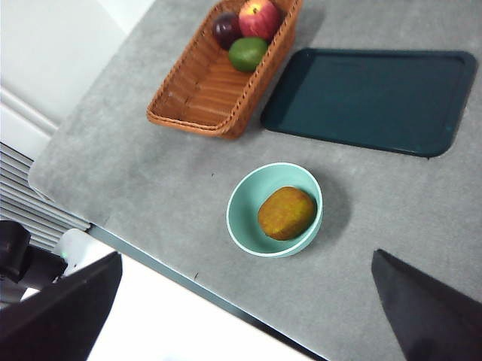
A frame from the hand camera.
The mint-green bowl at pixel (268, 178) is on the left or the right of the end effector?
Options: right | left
right
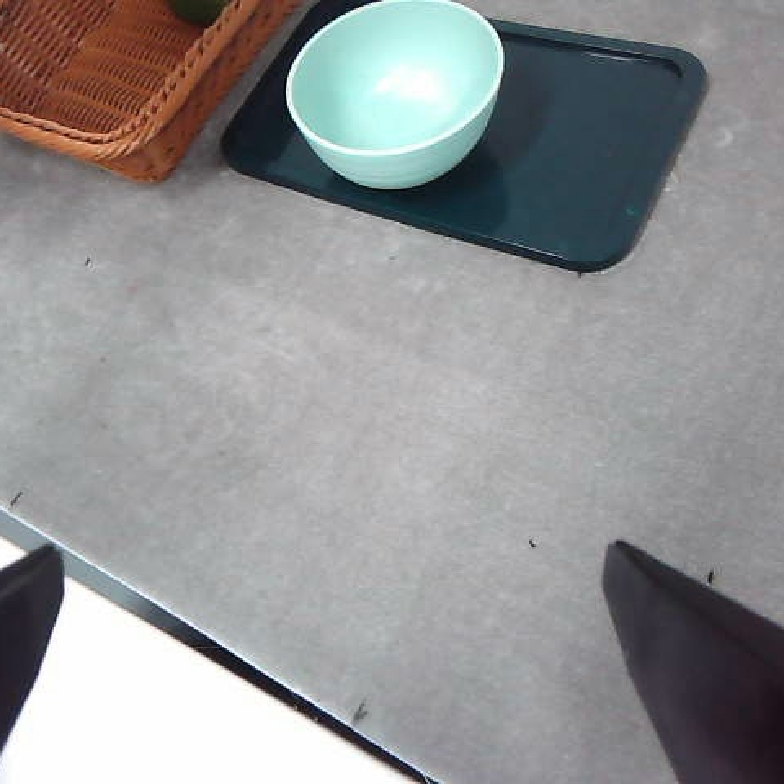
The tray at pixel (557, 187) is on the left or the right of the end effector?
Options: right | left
right
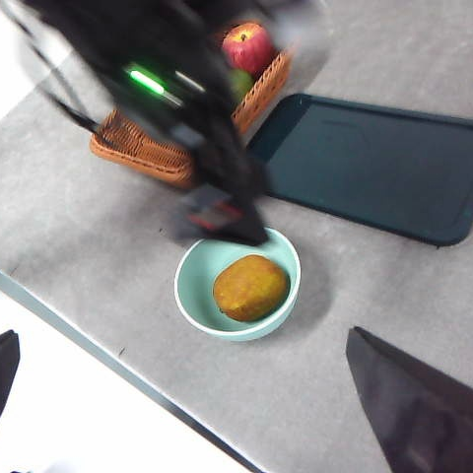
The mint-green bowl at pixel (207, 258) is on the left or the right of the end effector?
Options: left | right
right
